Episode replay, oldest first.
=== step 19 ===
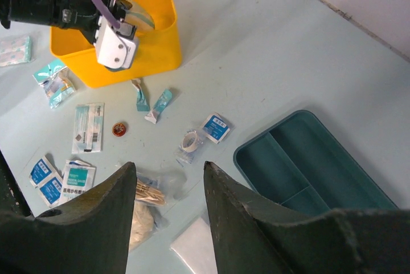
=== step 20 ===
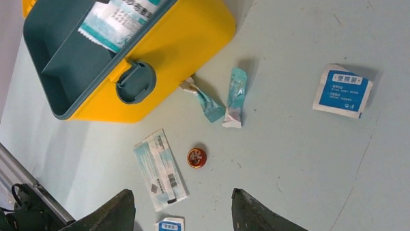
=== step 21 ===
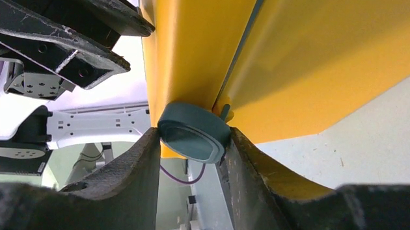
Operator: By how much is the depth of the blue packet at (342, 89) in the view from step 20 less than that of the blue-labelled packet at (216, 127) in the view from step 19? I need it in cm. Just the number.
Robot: 15.4
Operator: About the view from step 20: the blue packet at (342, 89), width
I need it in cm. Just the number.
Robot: 4.8
